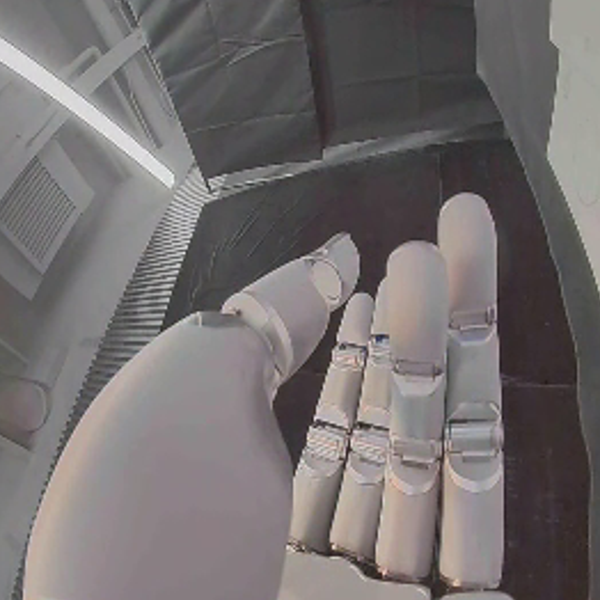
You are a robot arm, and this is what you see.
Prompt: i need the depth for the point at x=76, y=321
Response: 1.55 m

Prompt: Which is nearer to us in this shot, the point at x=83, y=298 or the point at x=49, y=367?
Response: The point at x=49, y=367

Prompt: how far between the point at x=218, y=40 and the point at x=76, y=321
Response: 1.45 m

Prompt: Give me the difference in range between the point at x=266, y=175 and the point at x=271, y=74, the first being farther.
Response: 0.44 m

